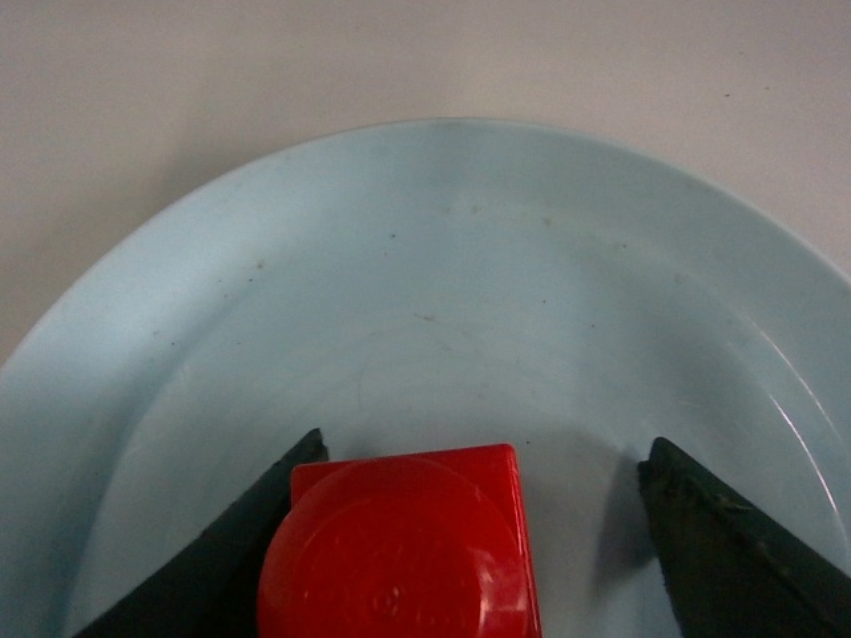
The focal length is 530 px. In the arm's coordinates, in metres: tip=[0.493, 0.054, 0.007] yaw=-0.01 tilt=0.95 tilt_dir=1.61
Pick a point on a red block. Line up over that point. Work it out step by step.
Red block: at (399, 552)
Going straight down, the gripper lands at: (484, 453)
Error right in the picture ≈ -0.011 m
Error up in the picture ≈ -0.020 m
Picture right, in the arm's axes = (cos(yaw), sin(yaw)) = (cos(-0.01), sin(-0.01)) = (1.000, -0.010)
Picture up, in the arm's axes = (-sin(yaw), cos(yaw)) = (0.010, 1.000)
Move = error right * picture right + error up * picture up = -0.011 * (1.000, -0.010) + (-0.020) * (0.010, 1.000) = (-0.011, -0.020) m
Target = tip + move = (0.493, 0.054) + (-0.011, -0.020) = (0.482, 0.034) m
Length of the move = sqrt((-0.011)^2 + (-0.020)^2) = 0.023 m
Lined up to begin with (within 0.02 m)? 0.023 >= 0.02, so no
